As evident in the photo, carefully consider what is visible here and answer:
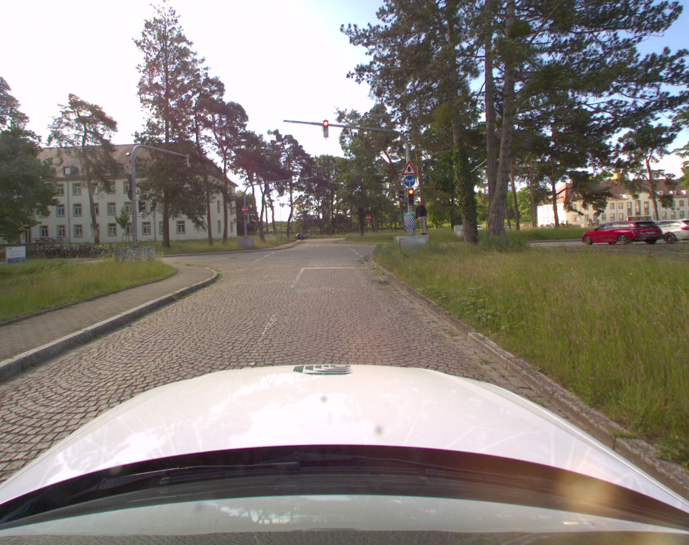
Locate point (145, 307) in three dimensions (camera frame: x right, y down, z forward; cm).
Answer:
(-437, 76, 751)

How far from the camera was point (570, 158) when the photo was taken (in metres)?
18.6

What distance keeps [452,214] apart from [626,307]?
152 feet

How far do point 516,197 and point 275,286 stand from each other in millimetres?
53180

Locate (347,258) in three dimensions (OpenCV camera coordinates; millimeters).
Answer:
(87, -789, 19195)

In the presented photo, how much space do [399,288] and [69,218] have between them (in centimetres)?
6645

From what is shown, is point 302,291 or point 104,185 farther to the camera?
point 104,185

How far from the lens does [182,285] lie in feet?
34.8

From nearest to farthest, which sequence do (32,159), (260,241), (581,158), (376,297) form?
(376,297)
(581,158)
(32,159)
(260,241)

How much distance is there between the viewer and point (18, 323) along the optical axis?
5.94 metres

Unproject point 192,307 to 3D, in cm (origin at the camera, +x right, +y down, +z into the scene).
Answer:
(-340, 75, 771)

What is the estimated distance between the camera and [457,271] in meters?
7.50

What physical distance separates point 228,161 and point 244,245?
13.9 meters

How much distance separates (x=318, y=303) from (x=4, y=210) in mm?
39061

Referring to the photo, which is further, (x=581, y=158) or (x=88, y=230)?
(x=88, y=230)

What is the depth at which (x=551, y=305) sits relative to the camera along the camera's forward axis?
4847mm

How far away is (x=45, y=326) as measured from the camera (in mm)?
5819

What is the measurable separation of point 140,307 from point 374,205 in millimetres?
43010

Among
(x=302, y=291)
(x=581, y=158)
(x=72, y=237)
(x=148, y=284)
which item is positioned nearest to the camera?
(x=302, y=291)

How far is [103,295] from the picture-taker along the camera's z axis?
849 centimetres

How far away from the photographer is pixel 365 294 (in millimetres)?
8696

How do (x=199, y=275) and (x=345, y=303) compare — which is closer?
(x=345, y=303)

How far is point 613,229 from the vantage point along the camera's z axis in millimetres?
22873
